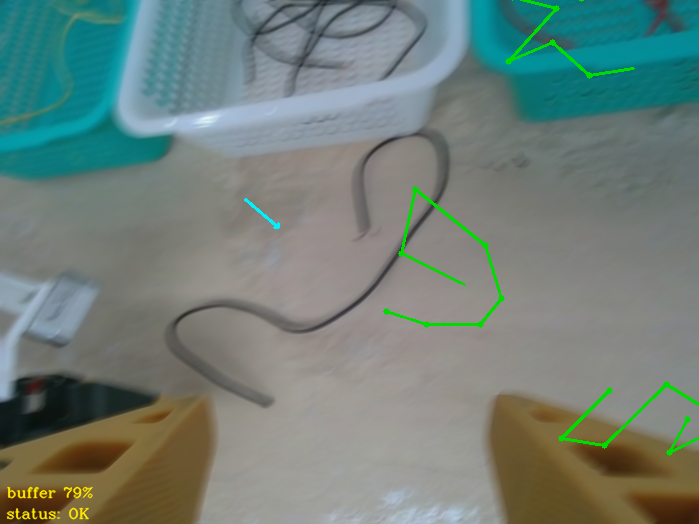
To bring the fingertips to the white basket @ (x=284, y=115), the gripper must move 4.5 cm to the left, 3.0 cm up and 22.7 cm forward.
